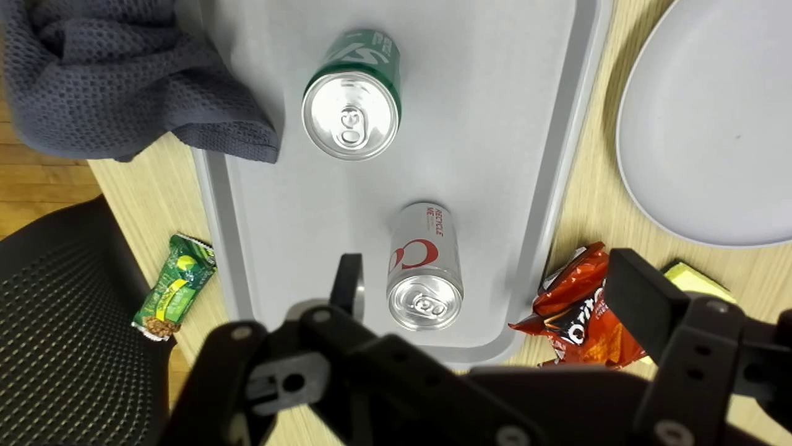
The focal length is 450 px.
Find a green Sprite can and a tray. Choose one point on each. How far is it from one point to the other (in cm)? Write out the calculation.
Green Sprite can: at (350, 98), depth ≈ 24.6 cm
Tray: at (499, 62), depth ≈ 33.6 cm
Gap in the image plane ≈ 11.2 cm
Depth gap = 33.6 − 24.6 = 9.0 cm
Total distance = √(gap in the image plane² + depth gap²) = √(11.2² + 9.0²) = 14.4 cm
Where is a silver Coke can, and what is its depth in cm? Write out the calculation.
Pixel: (424, 276)
Edge pixels: (388, 266), (459, 266)
Size in the image = 459 − 388 = 71 px
Physical size ≈ 5.2 cm
Depth = focal length × physical size / size in the image = 450 × 5.2 / 71 = 33.0 cm
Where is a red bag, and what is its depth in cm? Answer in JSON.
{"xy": [573, 318], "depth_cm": 37.9}
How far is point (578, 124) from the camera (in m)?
0.34
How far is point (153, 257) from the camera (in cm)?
44.5
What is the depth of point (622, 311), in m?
0.15
